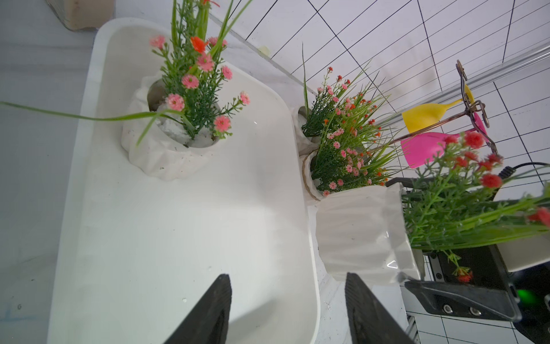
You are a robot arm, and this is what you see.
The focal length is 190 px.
gripper advance needed to reach the potted gypsophila near (357, 232): 0.07 meters
the storage box near (178, 238) forward distance from tips along the approach axis: 0.10 meters
the storage box near (178, 238) offset from gripper (L/R): Left 0.12 meters
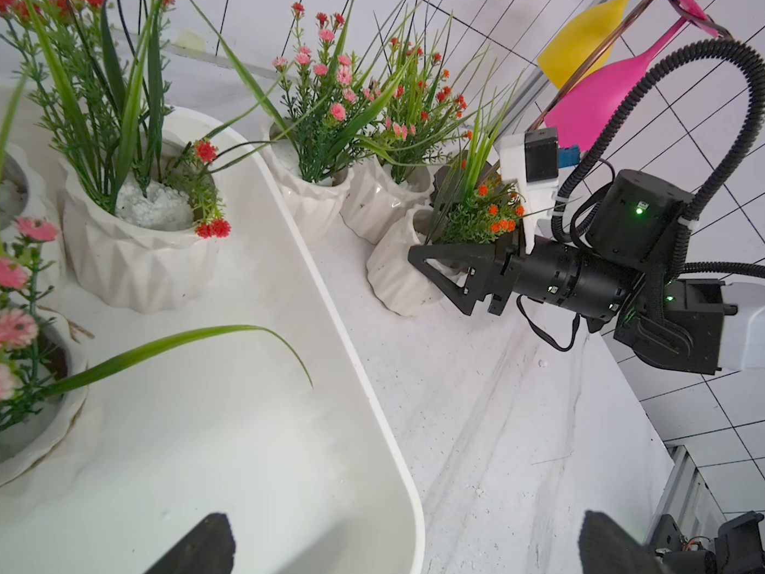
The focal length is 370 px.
gripper advance needed to reach the orange-flowered potted gypsophila near (396, 276): 0.29 meters
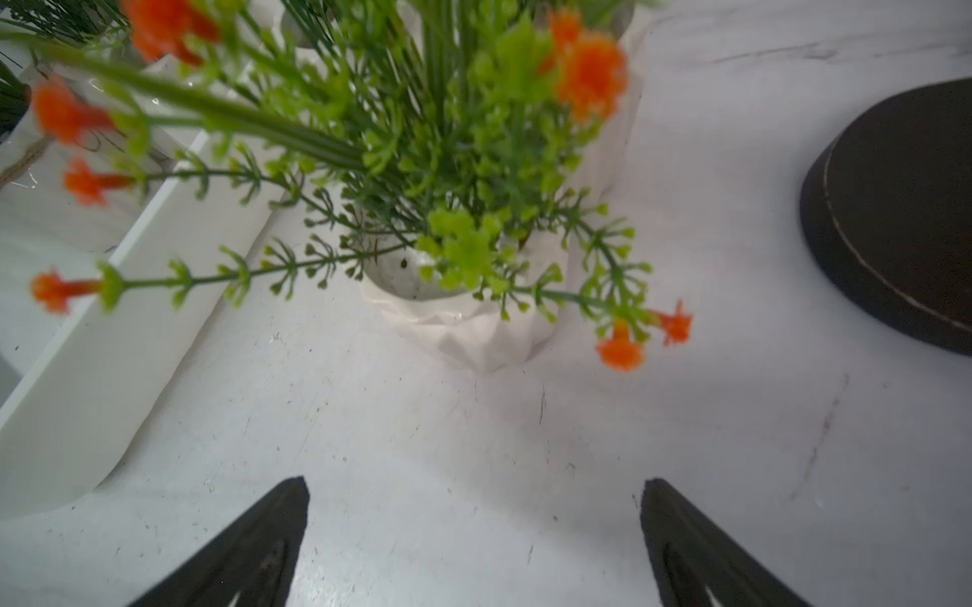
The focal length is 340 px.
gripper advance needed to reach the orange-flowered pot near (474, 337): 0.04 meters
